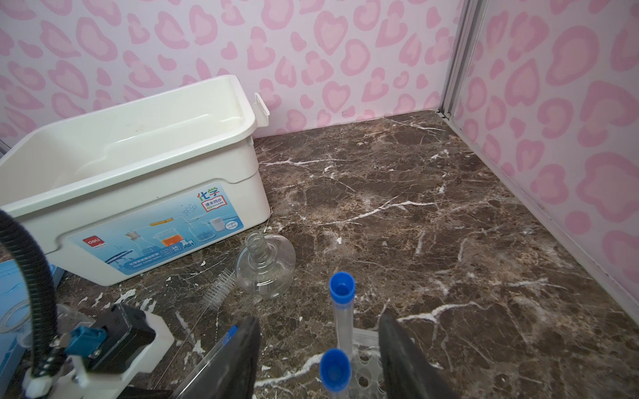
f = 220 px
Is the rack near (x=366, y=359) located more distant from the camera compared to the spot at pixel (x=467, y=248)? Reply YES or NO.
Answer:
NO
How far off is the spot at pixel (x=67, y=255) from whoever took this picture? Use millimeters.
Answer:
about 277 millimeters
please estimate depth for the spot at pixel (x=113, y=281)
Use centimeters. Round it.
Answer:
about 33 centimeters
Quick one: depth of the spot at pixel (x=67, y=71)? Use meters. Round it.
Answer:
about 0.50 meters
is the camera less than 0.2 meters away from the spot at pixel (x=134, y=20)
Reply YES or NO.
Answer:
NO
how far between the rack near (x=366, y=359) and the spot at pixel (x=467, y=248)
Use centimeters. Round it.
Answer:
about 20 centimeters
